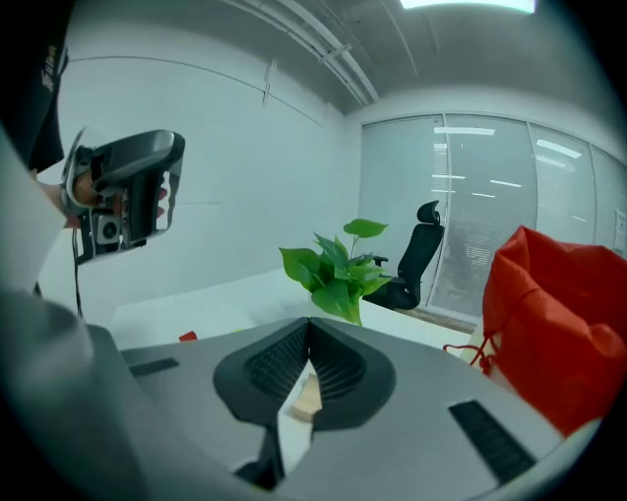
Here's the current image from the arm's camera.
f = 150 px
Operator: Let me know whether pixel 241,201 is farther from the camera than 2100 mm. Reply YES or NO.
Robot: NO
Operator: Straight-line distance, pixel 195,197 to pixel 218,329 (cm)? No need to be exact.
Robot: Roughly 97 cm.
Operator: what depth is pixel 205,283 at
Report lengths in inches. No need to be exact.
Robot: 37 in from the camera.
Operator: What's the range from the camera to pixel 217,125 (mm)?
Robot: It's roughly 766 mm from the lens.
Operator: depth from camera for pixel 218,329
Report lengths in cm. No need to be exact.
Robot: 25 cm, roughly.
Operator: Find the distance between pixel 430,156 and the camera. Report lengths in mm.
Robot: 1257 mm, roughly.
